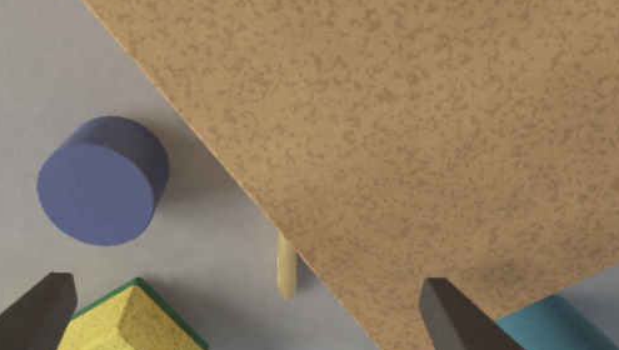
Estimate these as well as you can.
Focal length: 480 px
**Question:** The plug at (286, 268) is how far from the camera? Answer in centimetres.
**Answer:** around 24.0 cm

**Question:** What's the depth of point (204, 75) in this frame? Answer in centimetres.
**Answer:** around 11.9 cm

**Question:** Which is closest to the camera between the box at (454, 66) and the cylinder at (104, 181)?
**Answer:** the box

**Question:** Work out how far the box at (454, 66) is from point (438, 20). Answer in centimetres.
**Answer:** around 1.2 cm

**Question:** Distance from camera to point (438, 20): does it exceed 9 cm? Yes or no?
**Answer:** yes

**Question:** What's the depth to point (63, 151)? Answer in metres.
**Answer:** around 0.180 m

